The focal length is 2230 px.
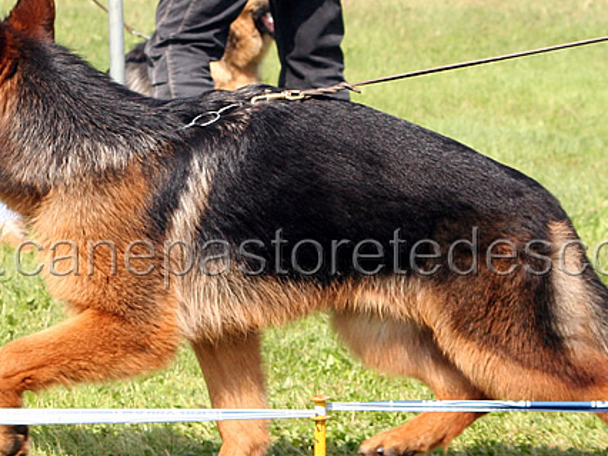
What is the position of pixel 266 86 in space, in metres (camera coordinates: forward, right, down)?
(7.85, -0.13, -0.50)

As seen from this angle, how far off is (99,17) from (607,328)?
65.8ft

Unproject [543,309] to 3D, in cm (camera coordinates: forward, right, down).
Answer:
(709, 76, 26)

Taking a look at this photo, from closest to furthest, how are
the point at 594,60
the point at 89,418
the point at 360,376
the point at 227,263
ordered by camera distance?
the point at 89,418 → the point at 227,263 → the point at 360,376 → the point at 594,60

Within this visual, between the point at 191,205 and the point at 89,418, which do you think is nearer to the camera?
the point at 89,418

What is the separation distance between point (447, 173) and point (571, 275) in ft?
1.81

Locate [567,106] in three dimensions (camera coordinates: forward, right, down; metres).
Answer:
(21.20, 2.51, -1.16)

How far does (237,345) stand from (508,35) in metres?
19.3

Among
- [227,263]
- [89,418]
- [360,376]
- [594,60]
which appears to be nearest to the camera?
[89,418]

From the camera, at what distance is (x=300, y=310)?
7262mm

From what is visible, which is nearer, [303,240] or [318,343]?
[303,240]

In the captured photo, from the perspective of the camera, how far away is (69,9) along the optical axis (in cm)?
2730

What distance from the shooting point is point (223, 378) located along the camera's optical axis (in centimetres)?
810

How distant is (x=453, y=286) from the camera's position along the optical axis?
698 cm

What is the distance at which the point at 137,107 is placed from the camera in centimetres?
750

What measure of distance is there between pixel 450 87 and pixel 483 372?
15.1 metres

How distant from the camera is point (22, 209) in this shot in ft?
24.4

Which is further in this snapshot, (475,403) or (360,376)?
(360,376)

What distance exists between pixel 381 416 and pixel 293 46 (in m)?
2.68

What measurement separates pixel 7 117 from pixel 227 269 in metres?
0.90

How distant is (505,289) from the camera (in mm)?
6980

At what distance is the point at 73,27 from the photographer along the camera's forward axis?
25.6 m

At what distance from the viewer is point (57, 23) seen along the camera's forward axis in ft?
85.1
